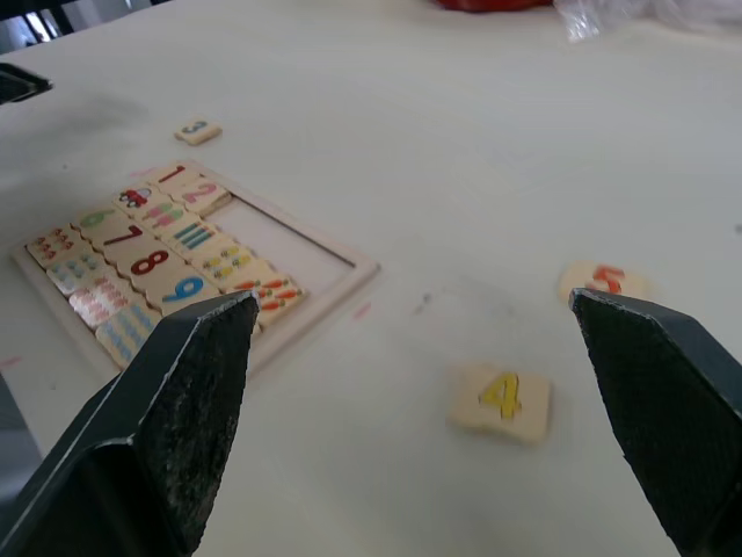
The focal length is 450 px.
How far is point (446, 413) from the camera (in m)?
0.170
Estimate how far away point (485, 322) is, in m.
0.199
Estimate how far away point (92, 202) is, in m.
0.313
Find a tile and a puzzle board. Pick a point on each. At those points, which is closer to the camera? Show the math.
Tile: pixel (499, 400), depth ≈ 17.0 cm
Puzzle board: pixel (181, 237), depth ≈ 26.5 cm
Compare the depths: 17.0 < 26.5
Closer: tile
